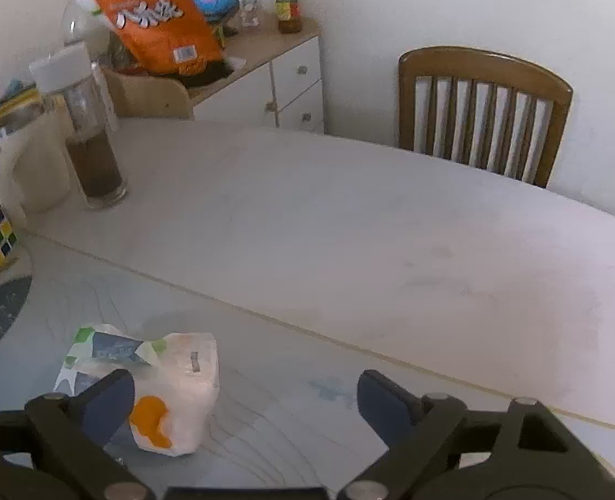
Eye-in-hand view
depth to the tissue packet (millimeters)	227
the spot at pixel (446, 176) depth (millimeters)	473
